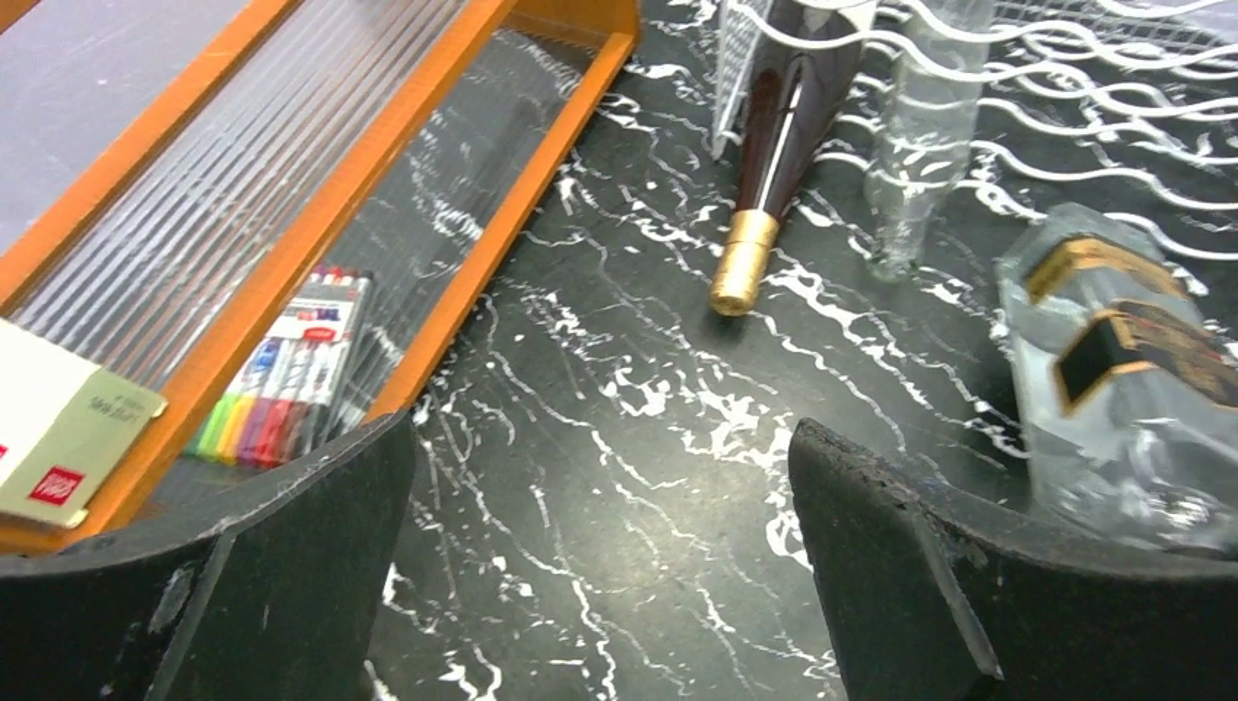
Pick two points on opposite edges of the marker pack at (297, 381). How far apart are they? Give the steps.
True size: about 14.4 cm
Edges: (241, 465), (371, 274)
Size in pixels = sqrt((371 - 241)^2 + (465 - 274)^2) = 231 px
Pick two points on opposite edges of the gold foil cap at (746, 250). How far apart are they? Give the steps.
True size: about 6.8 cm
Edges: (727, 314), (759, 211)
Size in pixels = sqrt((759 - 727)^2 + (314 - 211)^2) = 108 px
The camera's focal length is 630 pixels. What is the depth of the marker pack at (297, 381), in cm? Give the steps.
Distance from the camera = focal length * true size / size in pixels = 630 * 14.4 / 231 = 39.3 cm
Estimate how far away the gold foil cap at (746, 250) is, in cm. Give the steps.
Distance from the camera = focal length * true size / size in pixels = 630 * 6.8 / 108 = 39.7 cm
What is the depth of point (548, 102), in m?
0.52
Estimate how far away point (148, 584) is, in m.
0.06
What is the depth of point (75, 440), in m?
0.22
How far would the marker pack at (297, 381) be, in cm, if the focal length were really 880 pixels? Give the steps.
Distance from the camera = focal length * true size / size in pixels = 880 * 14.4 / 231 = 54.9 cm
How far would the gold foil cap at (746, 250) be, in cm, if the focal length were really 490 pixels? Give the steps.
Distance from the camera = focal length * true size / size in pixels = 490 * 6.8 / 108 = 30.9 cm
